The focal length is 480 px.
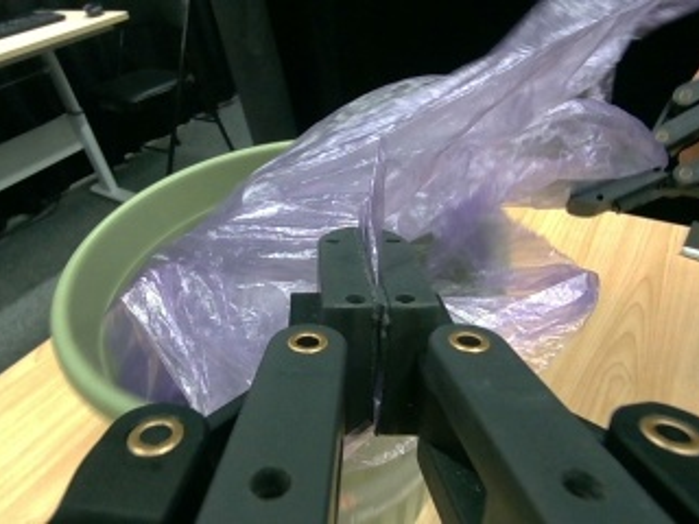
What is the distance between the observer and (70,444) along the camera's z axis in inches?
14.77

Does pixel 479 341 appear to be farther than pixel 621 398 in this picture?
No

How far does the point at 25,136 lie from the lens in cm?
174.0

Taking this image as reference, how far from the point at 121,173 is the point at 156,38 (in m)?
0.623

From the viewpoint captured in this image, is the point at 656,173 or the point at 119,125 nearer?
the point at 656,173

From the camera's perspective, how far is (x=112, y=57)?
1.997 m

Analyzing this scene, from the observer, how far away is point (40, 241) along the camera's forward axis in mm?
1805

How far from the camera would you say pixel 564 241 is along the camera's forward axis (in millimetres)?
512

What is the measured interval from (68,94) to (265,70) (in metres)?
0.865

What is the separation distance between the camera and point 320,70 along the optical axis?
1.355m

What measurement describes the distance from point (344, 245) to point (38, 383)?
449 millimetres

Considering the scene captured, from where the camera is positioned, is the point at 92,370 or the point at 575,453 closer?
the point at 575,453

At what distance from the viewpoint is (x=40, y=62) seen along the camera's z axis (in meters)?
1.779

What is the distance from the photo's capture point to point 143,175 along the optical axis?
2110 millimetres

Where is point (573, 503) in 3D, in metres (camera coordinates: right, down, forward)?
(0.023, 0.025, 0.049)

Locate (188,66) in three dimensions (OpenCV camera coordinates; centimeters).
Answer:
(-64.8, -78.7, 186.7)

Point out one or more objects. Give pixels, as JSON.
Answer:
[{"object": "film", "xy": [405, 186]}]

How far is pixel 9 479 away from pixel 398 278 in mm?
418
